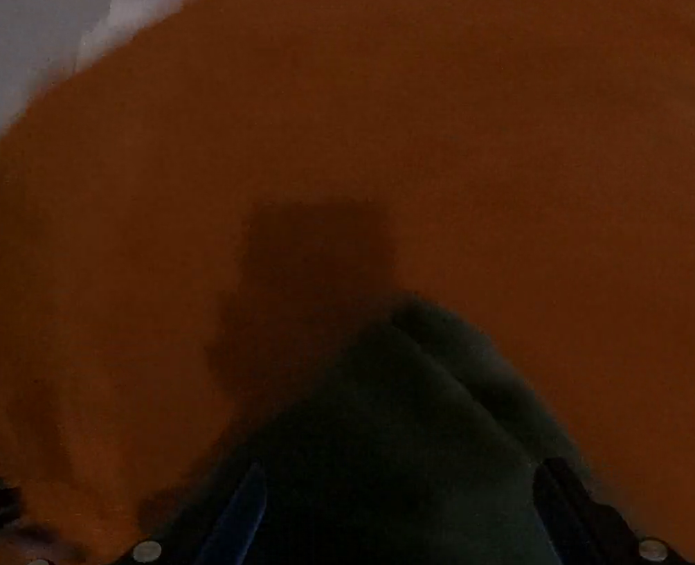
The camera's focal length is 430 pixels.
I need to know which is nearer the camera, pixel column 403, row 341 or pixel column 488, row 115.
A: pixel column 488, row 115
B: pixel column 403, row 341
B
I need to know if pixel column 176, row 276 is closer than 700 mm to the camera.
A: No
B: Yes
B
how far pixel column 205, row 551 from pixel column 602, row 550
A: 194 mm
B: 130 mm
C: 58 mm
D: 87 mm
D
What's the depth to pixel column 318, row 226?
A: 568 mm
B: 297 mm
B
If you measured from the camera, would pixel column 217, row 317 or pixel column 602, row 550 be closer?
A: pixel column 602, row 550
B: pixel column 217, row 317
A
